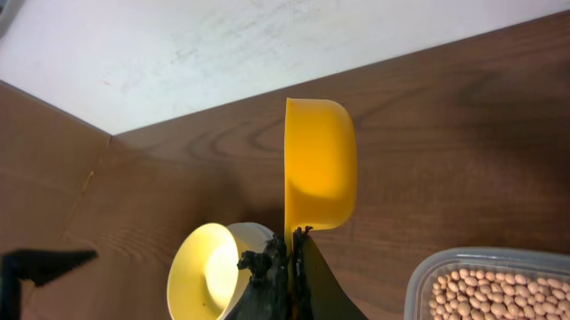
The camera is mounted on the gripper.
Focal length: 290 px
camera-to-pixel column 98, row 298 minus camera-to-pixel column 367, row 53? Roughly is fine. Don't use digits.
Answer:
One hundred sixty-eight millimetres
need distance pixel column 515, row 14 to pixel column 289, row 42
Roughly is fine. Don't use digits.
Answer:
Two hundred seventy-eight millimetres
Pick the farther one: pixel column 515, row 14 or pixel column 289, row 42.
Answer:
Pixel column 289, row 42
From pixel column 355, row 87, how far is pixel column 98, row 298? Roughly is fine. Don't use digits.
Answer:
Six hundred fifty-two millimetres
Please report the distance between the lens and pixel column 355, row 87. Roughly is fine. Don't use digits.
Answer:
Four hundred thirty-six millimetres
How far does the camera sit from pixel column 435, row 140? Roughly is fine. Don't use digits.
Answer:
Three hundred twenty-nine millimetres
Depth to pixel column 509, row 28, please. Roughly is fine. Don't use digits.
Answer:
Three hundred thirty-seven millimetres
